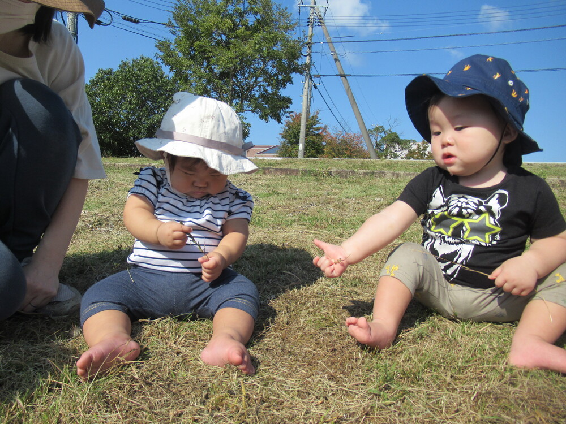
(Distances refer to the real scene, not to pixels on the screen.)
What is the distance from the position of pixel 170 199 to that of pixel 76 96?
2.21ft

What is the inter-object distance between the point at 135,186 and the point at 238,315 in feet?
2.74

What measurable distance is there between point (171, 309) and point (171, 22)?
24946mm

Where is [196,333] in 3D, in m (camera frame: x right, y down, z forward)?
(-0.35, 0.49, 1.73)

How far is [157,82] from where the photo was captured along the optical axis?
18906 millimetres

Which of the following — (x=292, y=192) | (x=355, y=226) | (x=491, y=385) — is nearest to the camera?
(x=491, y=385)

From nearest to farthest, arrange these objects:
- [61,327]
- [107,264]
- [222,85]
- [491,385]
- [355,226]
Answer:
[491,385] → [61,327] → [107,264] → [355,226] → [222,85]

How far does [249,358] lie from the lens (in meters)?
1.48

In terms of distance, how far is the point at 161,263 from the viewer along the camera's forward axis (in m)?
1.95

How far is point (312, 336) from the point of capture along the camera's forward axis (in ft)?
5.67

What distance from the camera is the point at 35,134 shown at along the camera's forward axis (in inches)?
70.2

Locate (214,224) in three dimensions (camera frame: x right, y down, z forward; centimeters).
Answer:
(-33, 6, 205)

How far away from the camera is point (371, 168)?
8.88m

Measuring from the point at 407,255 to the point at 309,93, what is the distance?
24742mm

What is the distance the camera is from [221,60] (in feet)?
72.0

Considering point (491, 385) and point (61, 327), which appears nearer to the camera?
point (491, 385)

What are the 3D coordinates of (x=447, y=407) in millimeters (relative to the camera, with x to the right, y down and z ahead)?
(490, 582, 1279)

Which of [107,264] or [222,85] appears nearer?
[107,264]

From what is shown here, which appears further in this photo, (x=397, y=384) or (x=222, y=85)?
(x=222, y=85)

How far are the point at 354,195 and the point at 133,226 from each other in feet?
11.6

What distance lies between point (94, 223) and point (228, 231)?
182cm

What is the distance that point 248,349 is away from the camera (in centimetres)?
162

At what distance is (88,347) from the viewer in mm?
1626
